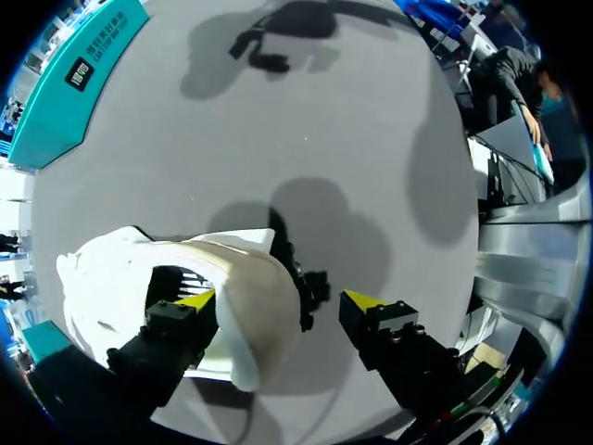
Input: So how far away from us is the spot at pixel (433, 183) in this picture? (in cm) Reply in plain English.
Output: 18.0 centimeters from the camera.
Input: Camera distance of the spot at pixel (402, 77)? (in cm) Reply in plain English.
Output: I'd say 18.1 centimeters.
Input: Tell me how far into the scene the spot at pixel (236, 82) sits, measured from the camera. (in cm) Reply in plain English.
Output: It's 17.3 centimeters away.
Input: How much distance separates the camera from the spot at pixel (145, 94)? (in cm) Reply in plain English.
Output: 16.7 centimeters from the camera.
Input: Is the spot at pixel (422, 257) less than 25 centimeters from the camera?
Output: Yes
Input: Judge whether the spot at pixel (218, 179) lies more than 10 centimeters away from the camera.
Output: Yes
